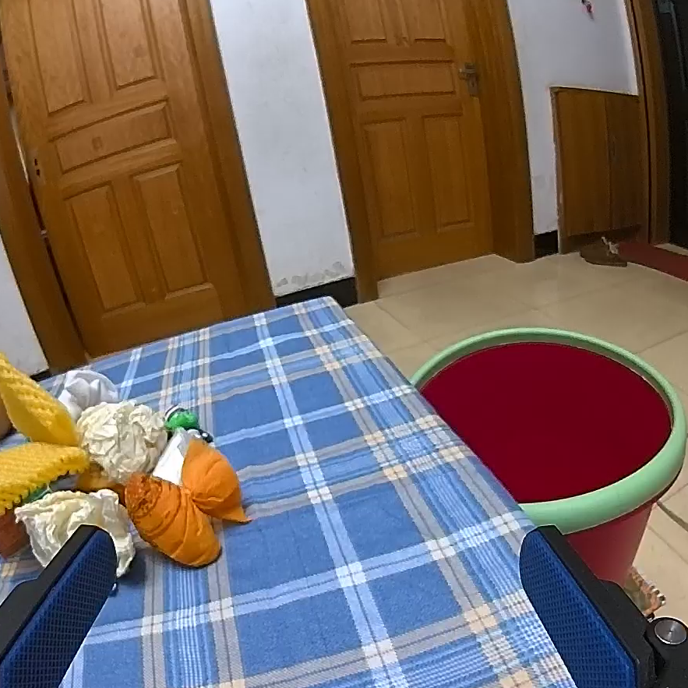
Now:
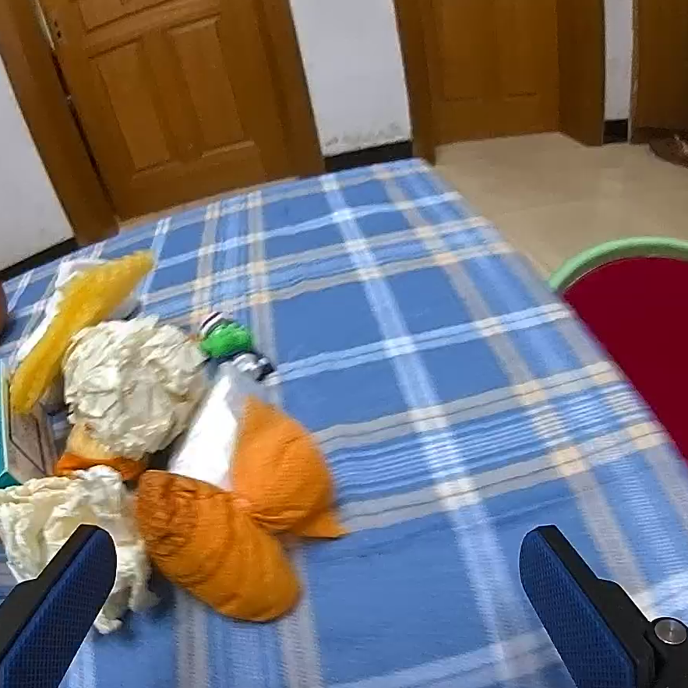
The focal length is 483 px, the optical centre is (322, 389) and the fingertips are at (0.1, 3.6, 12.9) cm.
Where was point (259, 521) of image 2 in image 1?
[195, 502]
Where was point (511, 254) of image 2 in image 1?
[379, 358]
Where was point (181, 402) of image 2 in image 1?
[152, 447]
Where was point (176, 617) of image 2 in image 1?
[145, 582]
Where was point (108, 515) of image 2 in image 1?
[110, 519]
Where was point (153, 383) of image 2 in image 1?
[136, 435]
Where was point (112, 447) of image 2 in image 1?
[111, 474]
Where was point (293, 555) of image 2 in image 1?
[216, 526]
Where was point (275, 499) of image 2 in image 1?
[204, 489]
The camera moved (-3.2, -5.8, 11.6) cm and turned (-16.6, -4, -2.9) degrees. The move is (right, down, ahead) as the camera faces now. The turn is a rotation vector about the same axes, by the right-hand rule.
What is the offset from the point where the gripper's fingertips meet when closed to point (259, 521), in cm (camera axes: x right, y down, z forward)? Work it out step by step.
Match in image 1: (195, 502)
Lens distortion: small
With the camera's turn undone = (195, 502) rotated by (16.6, 4, 2.9) degrees = (231, 354)
Parallax in y = 354 - 521 = -167 px
Pixels from centre = 354 - 389 = -35 px
Depth = (focal length · move down - pixels from centre · move ahead) / parallax = (483 · (-5.8) - (-35) · 11.6) / (-167) = (-2801.4 - (-406)) / (-167) = -2395.4 / (-167) = 14.3 cm
Right of the camera = (x - centre x) · depth / focal length = (259 - 322) · 14.3 / 483 = -1.9 cm
Down from the camera = (y - centre y) · depth / focal length = (521 - 389) · 14.3 / 483 = 3.9 cm
From the fingertips = (right, down, depth) - fingertips = (-1.9, 3.9, 14.3) - (0.1, 3.6, 12.9) = (-2.0, 0.3, 1.4) cm
If I closed now, would that point be between the fingertips? maybe
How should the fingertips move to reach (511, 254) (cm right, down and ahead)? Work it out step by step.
Match in image 1: (379, 358)
Lens distortion: too large to triangulate
Estimated depth ≈ 26.9 cm
Right of the camera ≈ 11.5 cm
Down from the camera ≈ -8.2 cm
From the fingertips = (right, down, depth) - fingertips = (11.5, -8.2, 26.9) - (0.1, 3.6, 12.9) = (11.4, -11.8, 14.0) cm
If I closed now, would that point be between the fingertips? no
